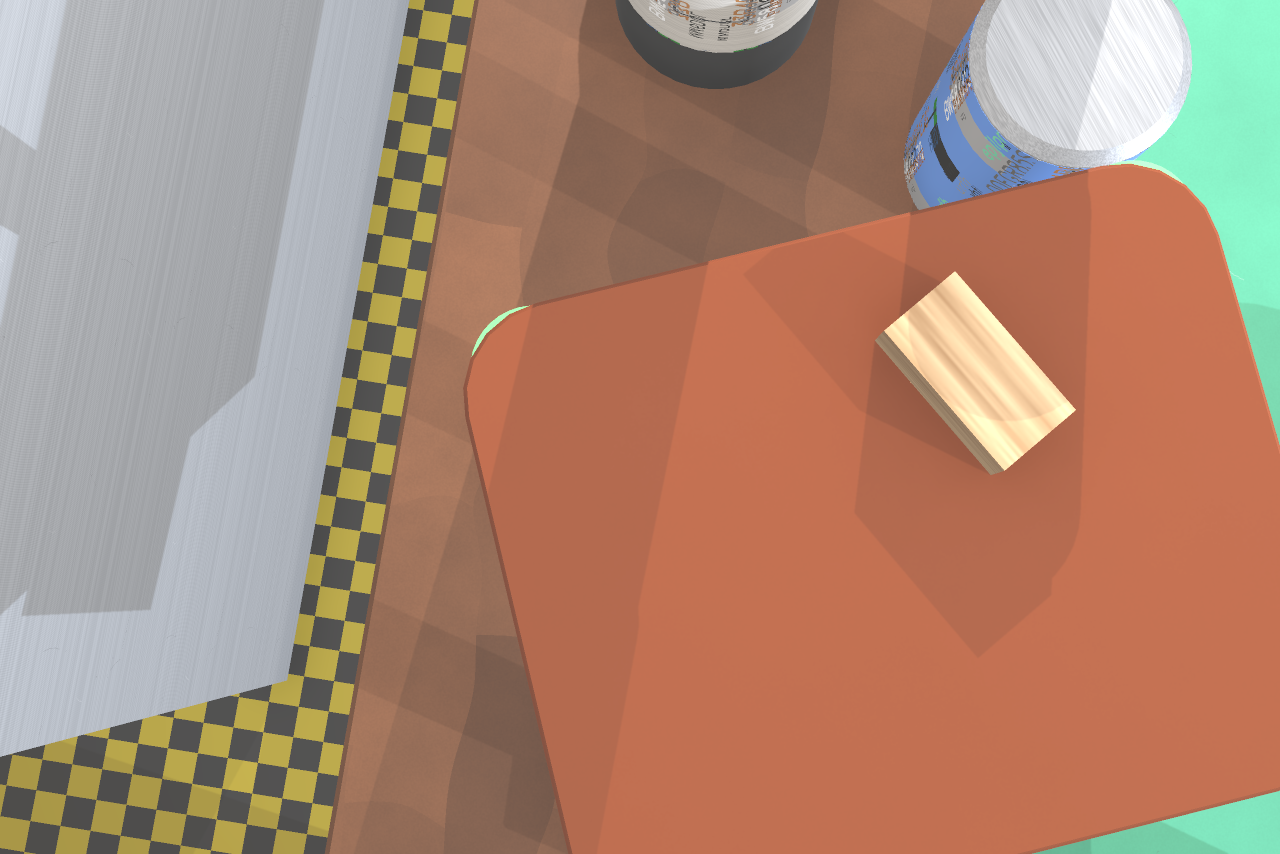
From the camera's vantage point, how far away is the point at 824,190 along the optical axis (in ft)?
1.891

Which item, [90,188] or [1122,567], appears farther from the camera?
[90,188]

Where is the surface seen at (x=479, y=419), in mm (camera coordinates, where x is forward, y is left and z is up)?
(359, 37, 2)

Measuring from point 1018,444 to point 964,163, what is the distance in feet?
0.585

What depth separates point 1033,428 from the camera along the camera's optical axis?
345 millimetres

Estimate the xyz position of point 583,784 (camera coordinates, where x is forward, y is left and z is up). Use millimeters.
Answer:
(350, 13, -81)

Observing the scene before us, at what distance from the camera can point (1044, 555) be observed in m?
0.355

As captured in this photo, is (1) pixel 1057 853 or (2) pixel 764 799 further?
(1) pixel 1057 853

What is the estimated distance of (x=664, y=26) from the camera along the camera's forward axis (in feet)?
1.743

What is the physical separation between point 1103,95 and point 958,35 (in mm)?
139

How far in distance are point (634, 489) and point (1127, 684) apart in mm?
120

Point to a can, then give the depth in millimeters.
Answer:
[1048,95], 454 millimeters

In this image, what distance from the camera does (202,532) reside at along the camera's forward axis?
3.344 ft

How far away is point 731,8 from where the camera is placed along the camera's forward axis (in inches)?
19.66

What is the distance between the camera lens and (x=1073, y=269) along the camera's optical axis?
362 millimetres

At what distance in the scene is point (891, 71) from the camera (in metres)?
0.581

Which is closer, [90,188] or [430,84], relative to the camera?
[90,188]

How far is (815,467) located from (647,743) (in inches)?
2.90
